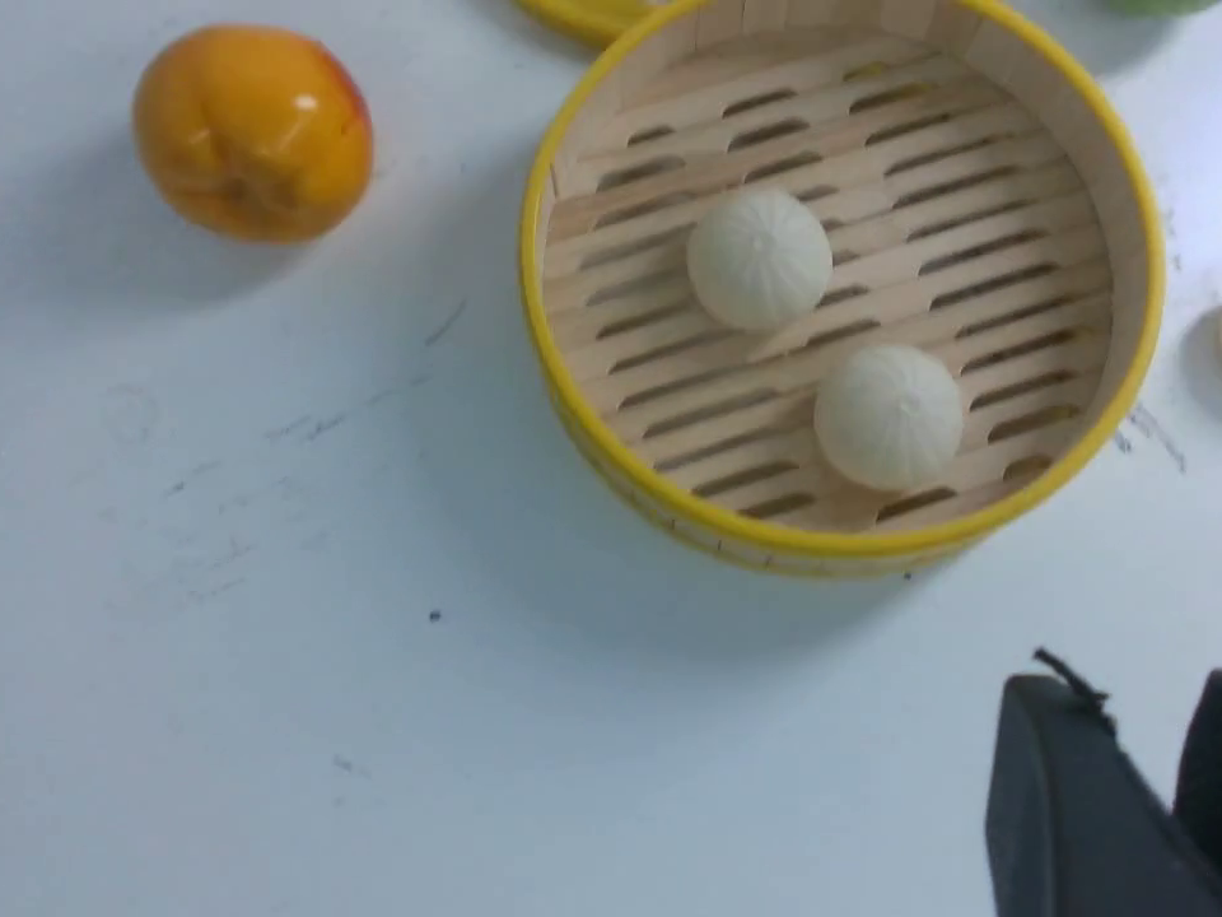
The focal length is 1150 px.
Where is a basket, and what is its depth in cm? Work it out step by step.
Location: (1136, 243)
Edges: (521, 288), (1165, 288)
Size in pixels = 1165 - 521 = 644 px
Actual size ~ 21.9 cm
Distance from the camera = focal length * actual size / size in pixels = 1150 * 21.9 / 644 = 39.1 cm
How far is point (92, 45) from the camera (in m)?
0.478
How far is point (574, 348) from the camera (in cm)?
42.3
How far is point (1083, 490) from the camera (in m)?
0.453
